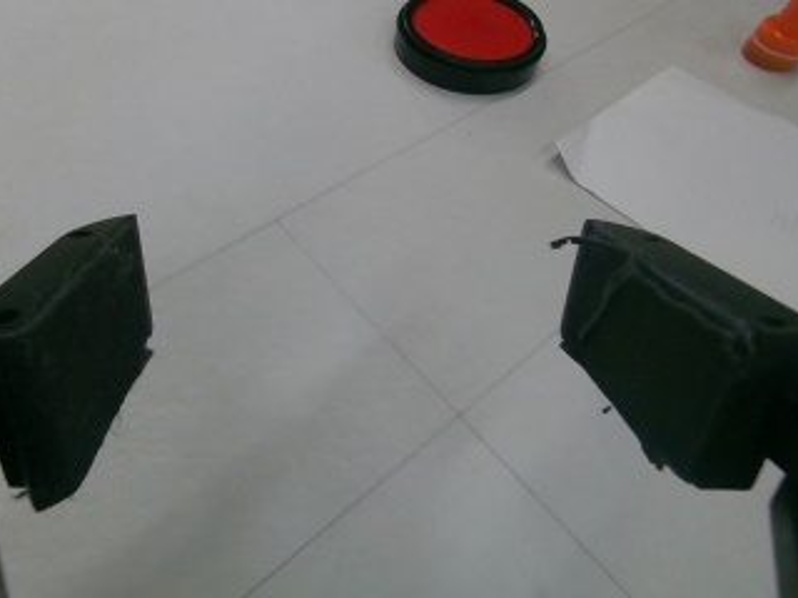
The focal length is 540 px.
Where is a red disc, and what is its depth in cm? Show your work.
Location: (477, 31)
Edge pixels: (417, 31), (529, 31)
Size in the image = 529 - 417 = 112 px
Real size: about 5.3 cm
Depth = focal length * real size / size in the image = 540 * 5.3 / 112 = 25.6 cm
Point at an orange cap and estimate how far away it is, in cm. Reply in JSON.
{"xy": [786, 38], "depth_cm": 25.4}
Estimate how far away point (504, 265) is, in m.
0.190
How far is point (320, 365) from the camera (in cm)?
16.4
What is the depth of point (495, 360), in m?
0.169
